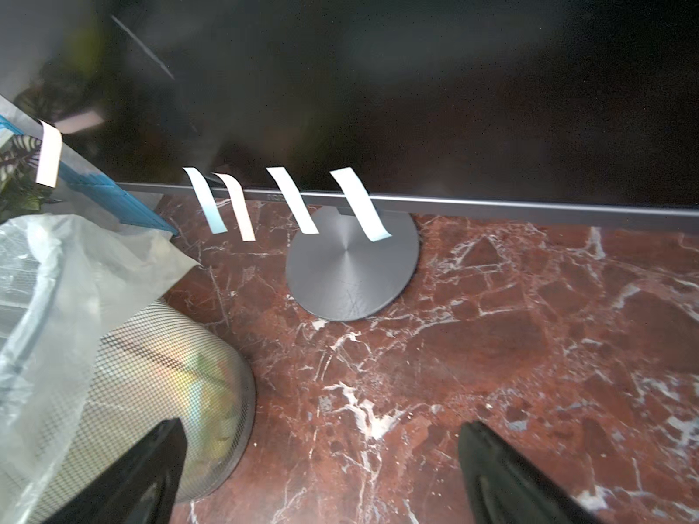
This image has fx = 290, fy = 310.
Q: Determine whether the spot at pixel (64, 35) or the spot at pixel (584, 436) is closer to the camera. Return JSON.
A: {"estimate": "spot at pixel (64, 35)"}
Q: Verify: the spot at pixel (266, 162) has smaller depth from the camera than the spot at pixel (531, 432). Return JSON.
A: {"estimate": true}
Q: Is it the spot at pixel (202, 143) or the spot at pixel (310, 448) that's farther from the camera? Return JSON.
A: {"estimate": "spot at pixel (310, 448)"}
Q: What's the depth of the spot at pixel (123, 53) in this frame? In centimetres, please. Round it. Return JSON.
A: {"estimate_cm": 18}
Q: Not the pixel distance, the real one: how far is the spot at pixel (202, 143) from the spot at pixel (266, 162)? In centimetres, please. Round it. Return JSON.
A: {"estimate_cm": 6}
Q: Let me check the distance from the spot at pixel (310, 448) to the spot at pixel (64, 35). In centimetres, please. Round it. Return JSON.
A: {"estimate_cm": 41}
